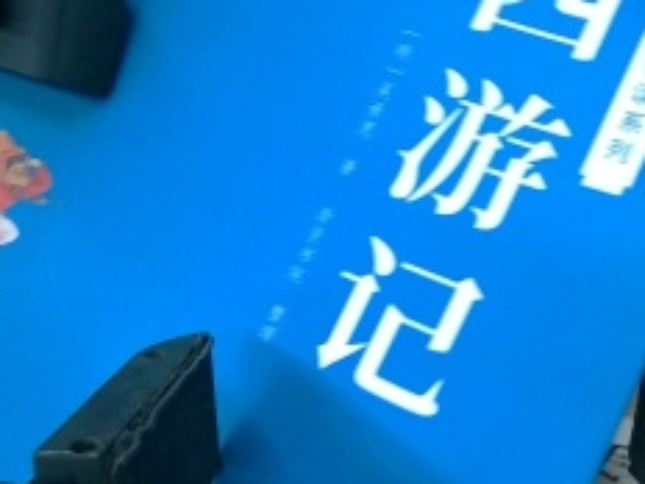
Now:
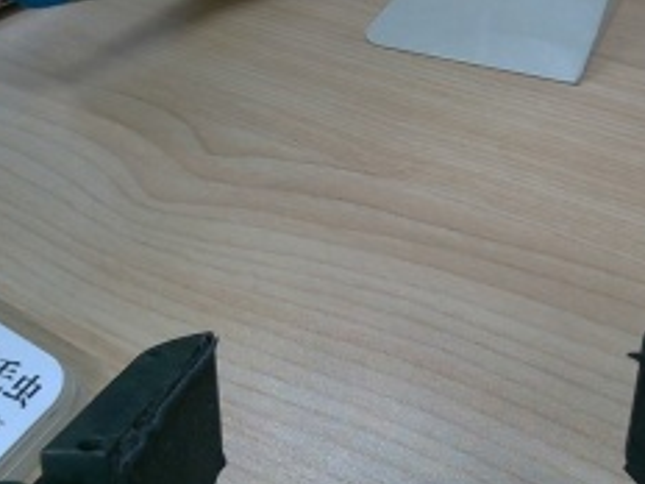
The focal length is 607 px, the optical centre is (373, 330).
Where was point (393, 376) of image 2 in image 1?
out of view
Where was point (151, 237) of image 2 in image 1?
out of view
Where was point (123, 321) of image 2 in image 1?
out of view
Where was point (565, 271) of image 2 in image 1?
out of view
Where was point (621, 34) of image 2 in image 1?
out of view
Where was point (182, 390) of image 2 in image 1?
on the gripper
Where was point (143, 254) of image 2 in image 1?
out of view
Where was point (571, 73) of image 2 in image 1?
out of view
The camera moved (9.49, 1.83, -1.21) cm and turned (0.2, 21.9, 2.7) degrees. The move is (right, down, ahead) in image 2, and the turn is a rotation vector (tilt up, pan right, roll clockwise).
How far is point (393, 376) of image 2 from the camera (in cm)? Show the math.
Match in image 1: out of view, so can't triangulate
Estimated depth ≈ 14.7 cm
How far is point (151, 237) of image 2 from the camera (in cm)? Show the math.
Match in image 1: out of view, so can't triangulate
Estimated depth ≈ 18.0 cm
